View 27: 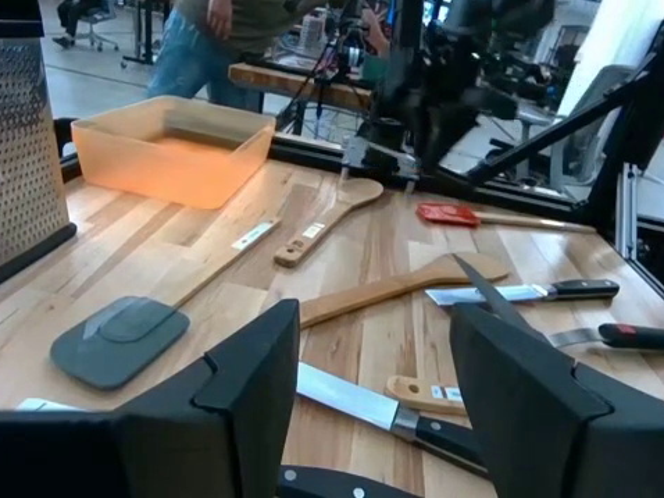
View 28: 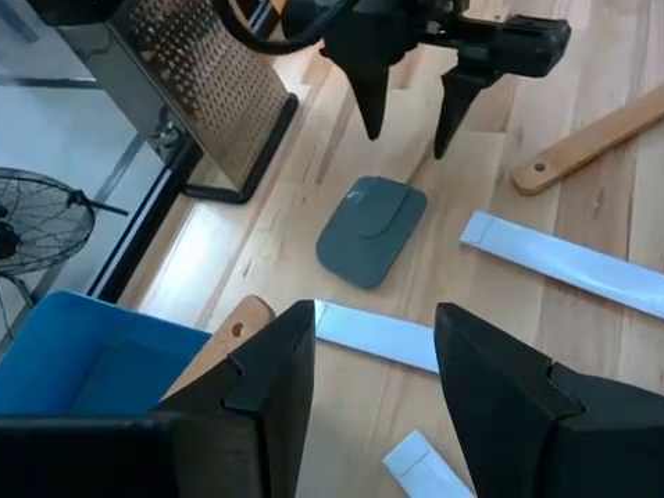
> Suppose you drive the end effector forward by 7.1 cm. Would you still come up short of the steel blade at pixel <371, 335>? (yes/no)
yes
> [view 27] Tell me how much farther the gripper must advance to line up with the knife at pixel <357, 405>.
14.9 cm from the fingertips.
